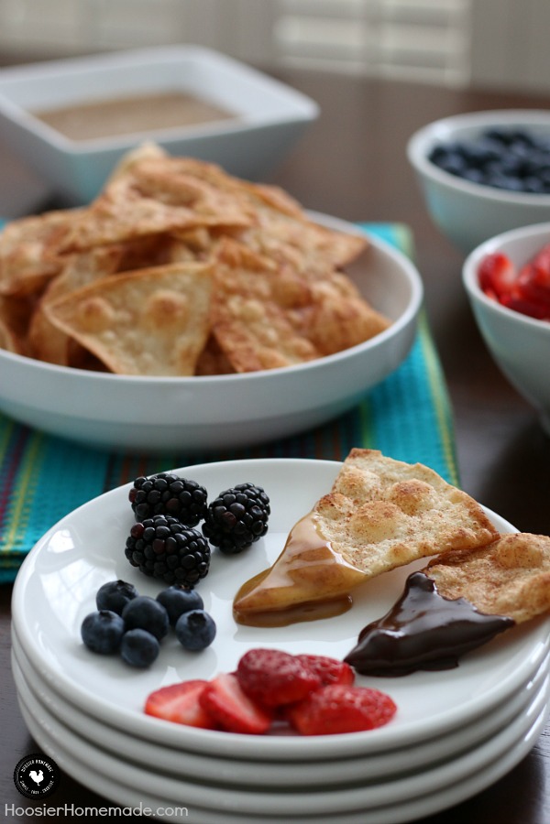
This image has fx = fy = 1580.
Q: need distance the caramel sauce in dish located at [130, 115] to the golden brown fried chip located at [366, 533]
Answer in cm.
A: 53.2 centimetres.
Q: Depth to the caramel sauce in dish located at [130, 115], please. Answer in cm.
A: 96.0 centimetres.
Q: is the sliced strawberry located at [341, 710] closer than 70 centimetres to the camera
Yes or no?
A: Yes.
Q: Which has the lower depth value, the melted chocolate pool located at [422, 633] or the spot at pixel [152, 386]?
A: The melted chocolate pool located at [422, 633].
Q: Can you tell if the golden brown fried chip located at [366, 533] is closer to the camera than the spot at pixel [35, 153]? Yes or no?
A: Yes.
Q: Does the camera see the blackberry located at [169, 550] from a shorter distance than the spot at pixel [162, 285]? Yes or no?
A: Yes.
